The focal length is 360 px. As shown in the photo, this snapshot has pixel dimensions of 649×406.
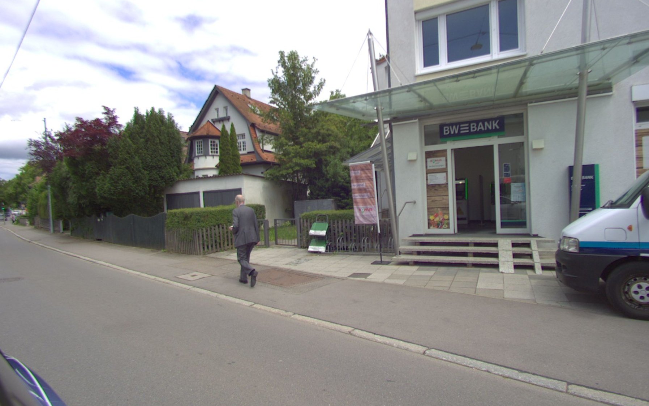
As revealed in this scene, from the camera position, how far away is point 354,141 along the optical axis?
2305 cm

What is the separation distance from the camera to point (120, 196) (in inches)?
646

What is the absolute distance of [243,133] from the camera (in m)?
27.2

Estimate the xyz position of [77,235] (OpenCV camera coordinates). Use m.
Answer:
(-14.60, 1.88, 21.30)

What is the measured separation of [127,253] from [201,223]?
347 centimetres

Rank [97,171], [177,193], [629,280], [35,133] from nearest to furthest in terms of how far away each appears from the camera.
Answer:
1. [629,280]
2. [97,171]
3. [177,193]
4. [35,133]

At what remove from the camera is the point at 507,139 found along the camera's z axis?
8664mm

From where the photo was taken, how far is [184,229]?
11.4 meters

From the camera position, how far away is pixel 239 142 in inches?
1085

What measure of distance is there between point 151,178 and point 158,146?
150cm

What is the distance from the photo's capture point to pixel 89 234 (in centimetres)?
1908

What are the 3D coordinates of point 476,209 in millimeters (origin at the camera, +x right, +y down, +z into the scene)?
(5604, 219, 13266)

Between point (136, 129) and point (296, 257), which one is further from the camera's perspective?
point (136, 129)

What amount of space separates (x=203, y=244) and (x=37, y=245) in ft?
44.3

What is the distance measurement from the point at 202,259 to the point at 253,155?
17.6 m

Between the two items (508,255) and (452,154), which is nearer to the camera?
(508,255)

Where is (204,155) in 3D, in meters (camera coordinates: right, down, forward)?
(-9.16, -3.51, 27.62)

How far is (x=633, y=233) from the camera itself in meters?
4.08

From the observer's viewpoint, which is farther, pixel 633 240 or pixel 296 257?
pixel 296 257

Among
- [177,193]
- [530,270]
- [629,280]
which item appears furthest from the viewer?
[177,193]

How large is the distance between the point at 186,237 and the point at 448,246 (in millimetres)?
7758

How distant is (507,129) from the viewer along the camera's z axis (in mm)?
8724

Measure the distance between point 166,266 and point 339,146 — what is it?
11.9 meters
